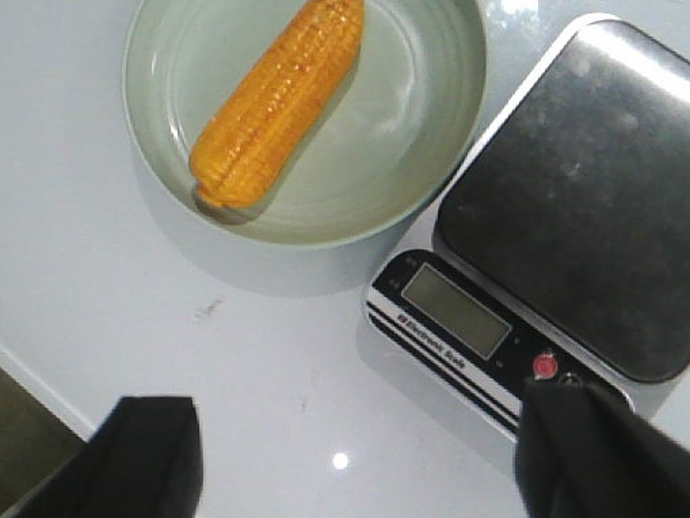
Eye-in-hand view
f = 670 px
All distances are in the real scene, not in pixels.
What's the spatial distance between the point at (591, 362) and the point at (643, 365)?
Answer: ~0.023 m
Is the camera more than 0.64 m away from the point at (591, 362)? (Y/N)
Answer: N
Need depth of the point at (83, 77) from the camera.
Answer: ~0.399 m
